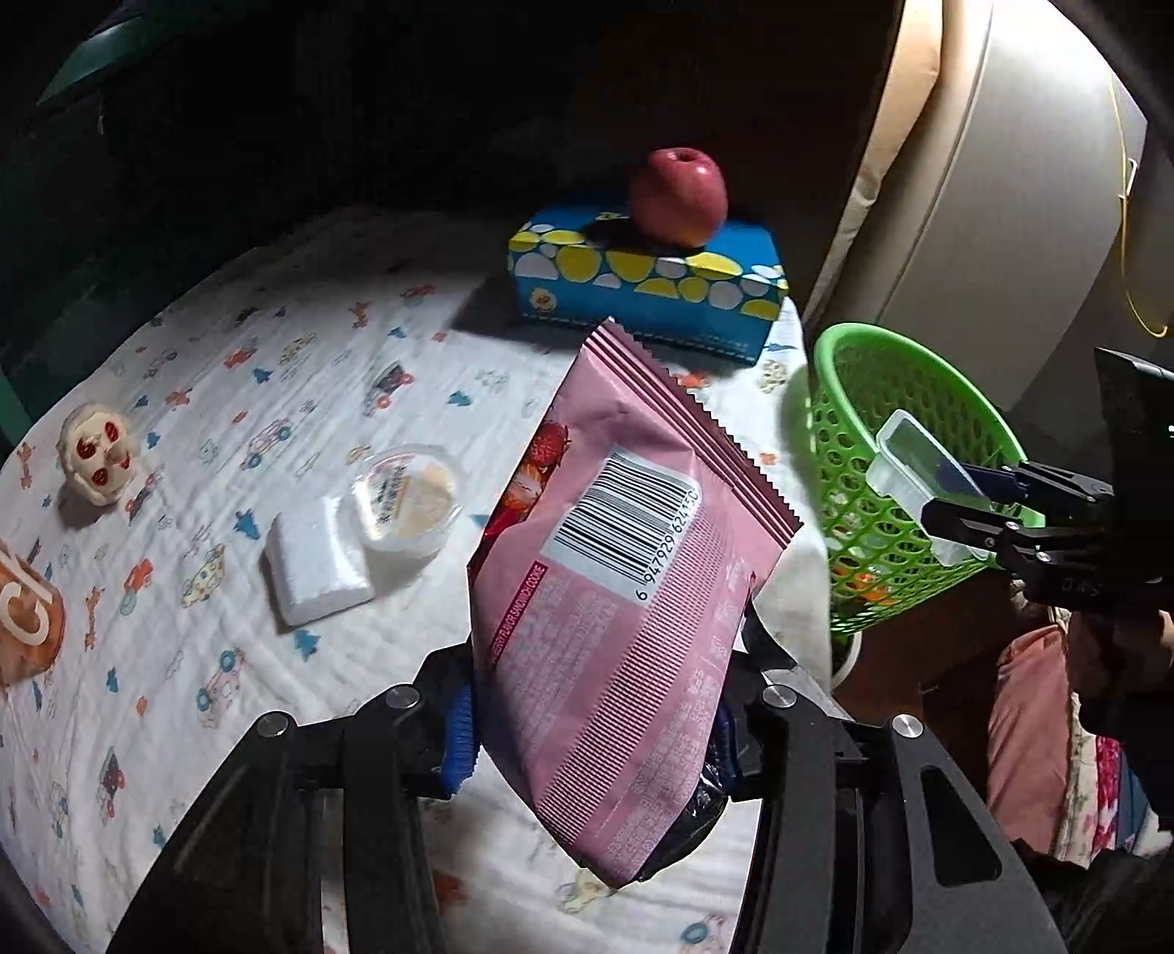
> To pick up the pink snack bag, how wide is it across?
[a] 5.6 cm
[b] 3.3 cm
a
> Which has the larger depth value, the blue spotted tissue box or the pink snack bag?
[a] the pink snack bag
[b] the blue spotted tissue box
b
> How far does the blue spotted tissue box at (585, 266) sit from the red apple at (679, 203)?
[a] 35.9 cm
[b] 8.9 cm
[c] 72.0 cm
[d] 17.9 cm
b
